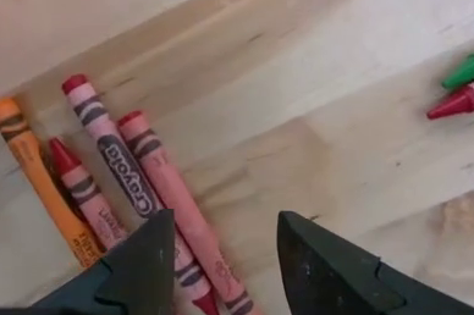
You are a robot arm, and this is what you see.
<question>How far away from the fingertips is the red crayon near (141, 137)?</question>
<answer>3.9 cm</answer>
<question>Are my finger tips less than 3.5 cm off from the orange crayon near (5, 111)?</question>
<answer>no</answer>
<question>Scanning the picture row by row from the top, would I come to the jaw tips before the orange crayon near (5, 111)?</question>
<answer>no</answer>
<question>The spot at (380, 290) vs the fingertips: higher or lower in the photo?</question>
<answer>lower</answer>
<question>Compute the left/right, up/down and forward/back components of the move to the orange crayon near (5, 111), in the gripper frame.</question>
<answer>left: 7.0 cm, then up: 2.6 cm, then forward: 2.7 cm</answer>
